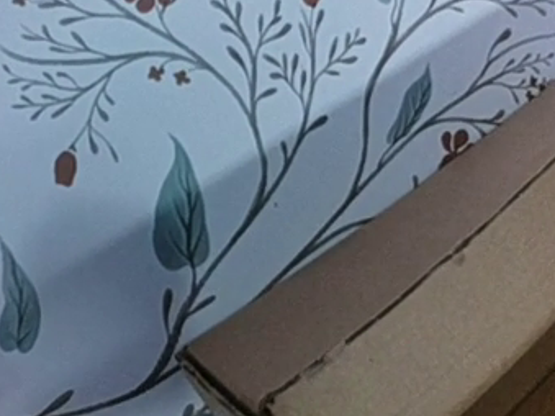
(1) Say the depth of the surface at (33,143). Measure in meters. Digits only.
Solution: 0.122
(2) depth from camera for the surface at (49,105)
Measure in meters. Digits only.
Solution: 0.123
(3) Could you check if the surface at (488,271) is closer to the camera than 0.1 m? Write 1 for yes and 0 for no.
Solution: 0
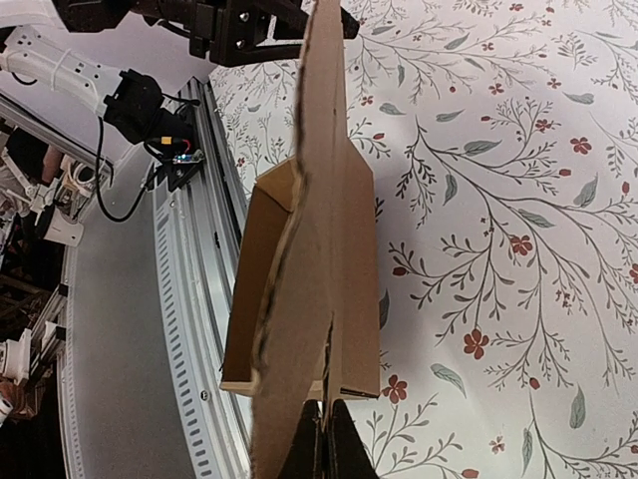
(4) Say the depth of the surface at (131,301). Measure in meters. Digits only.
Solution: 0.437
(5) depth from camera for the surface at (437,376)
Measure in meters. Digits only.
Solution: 0.204
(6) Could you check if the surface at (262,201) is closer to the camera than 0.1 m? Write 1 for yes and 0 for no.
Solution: 0
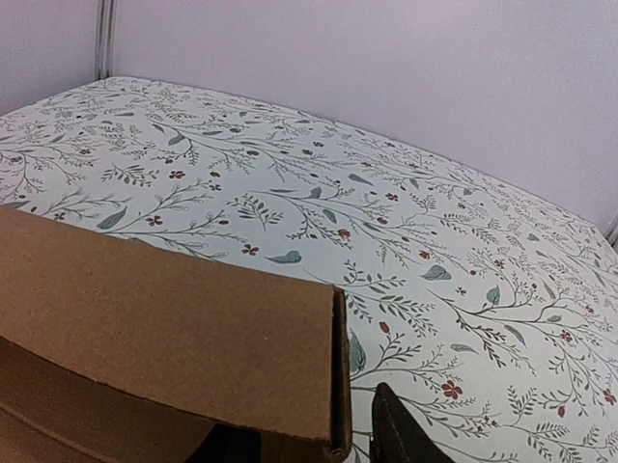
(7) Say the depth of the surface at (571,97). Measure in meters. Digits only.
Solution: 0.431
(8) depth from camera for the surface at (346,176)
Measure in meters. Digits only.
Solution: 0.388
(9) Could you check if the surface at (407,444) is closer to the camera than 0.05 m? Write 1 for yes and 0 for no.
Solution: 0
